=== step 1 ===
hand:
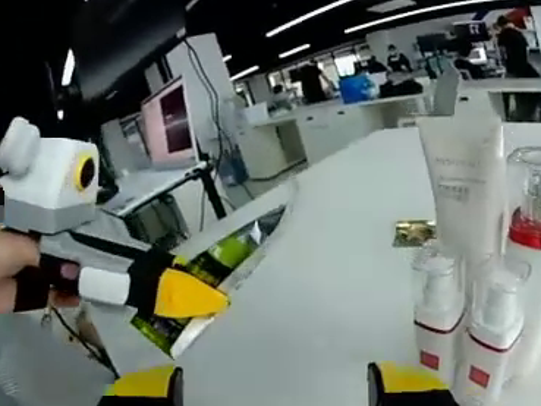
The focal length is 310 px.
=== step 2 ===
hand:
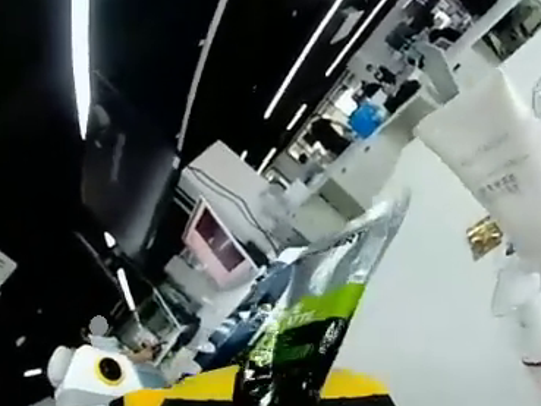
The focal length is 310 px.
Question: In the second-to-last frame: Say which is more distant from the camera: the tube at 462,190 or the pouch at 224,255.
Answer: pouch

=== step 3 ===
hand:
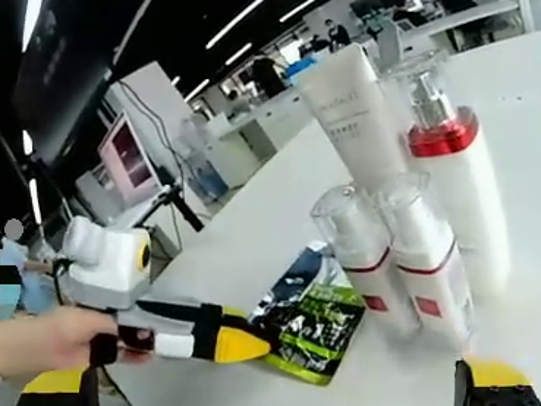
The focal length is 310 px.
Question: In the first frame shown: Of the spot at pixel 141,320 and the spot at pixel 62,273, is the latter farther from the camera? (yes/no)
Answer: No.

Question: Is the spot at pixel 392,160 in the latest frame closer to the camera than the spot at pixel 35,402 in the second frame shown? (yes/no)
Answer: Yes.

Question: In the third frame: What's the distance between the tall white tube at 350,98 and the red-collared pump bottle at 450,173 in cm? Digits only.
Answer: 7.1

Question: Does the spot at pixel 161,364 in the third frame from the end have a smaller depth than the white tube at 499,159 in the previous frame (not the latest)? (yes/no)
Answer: No.

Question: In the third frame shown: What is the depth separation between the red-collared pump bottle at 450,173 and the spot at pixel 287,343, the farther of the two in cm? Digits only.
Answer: 11.6

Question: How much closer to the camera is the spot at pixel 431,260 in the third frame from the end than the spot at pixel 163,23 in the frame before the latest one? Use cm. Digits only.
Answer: 223.0

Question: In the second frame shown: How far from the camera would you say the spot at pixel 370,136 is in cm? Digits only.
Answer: 263.9

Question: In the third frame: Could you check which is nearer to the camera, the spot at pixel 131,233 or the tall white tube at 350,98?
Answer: tall white tube at 350,98

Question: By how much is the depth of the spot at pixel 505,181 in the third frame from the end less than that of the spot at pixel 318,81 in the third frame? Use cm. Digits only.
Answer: 3.8

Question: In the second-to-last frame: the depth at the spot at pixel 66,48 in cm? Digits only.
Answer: 165.1

